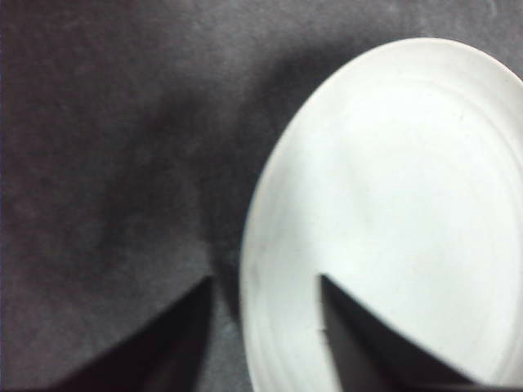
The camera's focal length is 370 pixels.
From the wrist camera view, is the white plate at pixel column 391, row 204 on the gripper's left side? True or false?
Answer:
false
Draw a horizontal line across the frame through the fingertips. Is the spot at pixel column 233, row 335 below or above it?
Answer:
below
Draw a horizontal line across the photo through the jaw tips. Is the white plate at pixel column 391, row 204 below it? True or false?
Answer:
false
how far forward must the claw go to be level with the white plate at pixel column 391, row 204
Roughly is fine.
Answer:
about 7 cm
